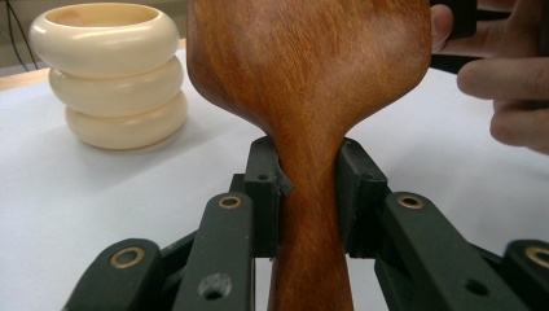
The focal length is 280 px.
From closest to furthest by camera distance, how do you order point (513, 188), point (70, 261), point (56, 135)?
point (70, 261), point (513, 188), point (56, 135)

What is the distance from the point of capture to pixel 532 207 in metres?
0.218

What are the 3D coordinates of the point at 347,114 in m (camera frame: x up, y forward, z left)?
(0.013, 0.090, -0.023)

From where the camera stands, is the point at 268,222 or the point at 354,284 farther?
the point at 354,284

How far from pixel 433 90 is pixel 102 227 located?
0.410 metres

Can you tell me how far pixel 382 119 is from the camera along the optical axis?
0.315 metres

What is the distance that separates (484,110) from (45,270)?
444 millimetres

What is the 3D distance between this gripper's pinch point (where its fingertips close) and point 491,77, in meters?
0.113

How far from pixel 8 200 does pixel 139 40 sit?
0.145 meters

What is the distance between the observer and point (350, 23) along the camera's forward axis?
83 mm

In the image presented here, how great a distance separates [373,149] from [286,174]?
7.95 inches

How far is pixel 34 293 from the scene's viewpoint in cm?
14.9

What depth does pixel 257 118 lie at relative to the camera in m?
0.091

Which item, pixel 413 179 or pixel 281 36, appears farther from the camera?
pixel 413 179

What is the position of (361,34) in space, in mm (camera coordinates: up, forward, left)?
(37, 85, -27)

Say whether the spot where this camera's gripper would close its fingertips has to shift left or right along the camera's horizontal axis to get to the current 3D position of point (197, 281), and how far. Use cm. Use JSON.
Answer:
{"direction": "left", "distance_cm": 2.3}

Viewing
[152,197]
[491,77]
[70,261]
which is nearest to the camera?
[491,77]

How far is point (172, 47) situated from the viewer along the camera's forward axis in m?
0.228

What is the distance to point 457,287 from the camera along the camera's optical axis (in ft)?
0.152

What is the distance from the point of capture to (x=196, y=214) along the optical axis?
0.197m

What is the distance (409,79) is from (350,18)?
0.098 ft

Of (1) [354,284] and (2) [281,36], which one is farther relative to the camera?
(1) [354,284]

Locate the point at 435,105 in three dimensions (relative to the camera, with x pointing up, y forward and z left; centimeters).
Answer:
(6.3, 34.8, -20.1)

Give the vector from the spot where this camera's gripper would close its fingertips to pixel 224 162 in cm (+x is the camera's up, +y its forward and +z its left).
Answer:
(-0.4, 13.1, 5.3)

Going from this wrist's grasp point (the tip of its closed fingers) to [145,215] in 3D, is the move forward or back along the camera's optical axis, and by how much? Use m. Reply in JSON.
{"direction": "forward", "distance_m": 0.082}

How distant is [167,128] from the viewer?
250 millimetres
